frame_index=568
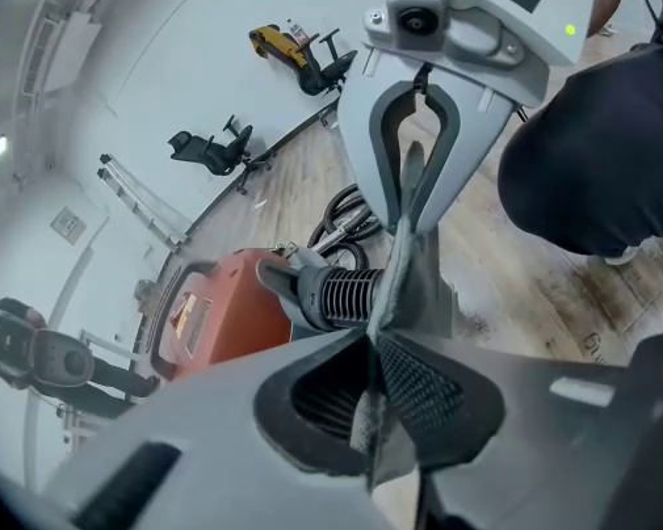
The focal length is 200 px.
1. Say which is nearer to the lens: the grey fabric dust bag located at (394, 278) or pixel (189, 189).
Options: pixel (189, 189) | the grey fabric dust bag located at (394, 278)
the grey fabric dust bag located at (394, 278)
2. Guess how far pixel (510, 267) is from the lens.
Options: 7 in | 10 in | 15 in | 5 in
15 in
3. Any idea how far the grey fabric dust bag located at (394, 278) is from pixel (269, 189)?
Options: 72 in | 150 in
72 in
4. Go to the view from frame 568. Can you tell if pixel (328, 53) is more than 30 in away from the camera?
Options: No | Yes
Yes
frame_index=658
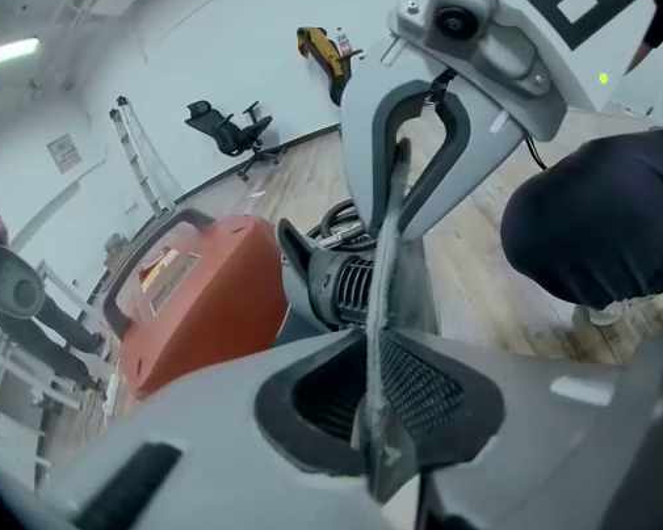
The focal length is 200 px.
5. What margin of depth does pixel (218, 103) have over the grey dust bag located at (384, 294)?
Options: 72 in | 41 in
72 in
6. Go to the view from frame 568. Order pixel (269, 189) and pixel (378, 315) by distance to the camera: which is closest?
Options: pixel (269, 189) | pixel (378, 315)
pixel (378, 315)
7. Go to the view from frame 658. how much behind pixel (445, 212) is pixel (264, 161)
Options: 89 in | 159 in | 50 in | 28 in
89 in
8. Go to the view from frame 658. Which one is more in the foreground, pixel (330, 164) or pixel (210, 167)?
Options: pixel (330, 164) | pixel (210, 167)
pixel (330, 164)
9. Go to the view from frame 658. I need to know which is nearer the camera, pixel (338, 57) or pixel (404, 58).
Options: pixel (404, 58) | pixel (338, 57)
pixel (404, 58)
